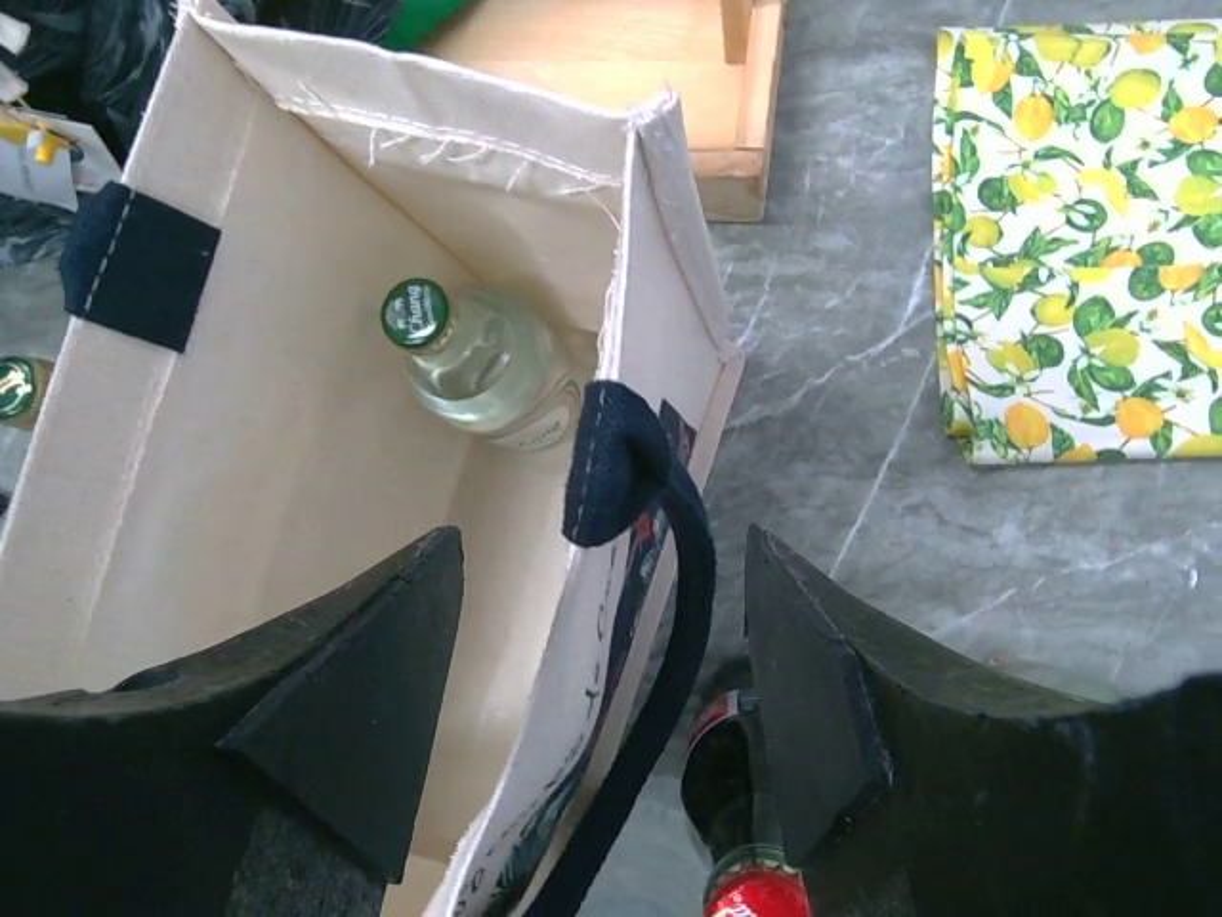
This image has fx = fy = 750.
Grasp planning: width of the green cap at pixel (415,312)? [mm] 25 mm.
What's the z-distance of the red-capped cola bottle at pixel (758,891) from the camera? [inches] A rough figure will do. 6 in.
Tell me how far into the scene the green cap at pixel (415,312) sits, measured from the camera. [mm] 274 mm.
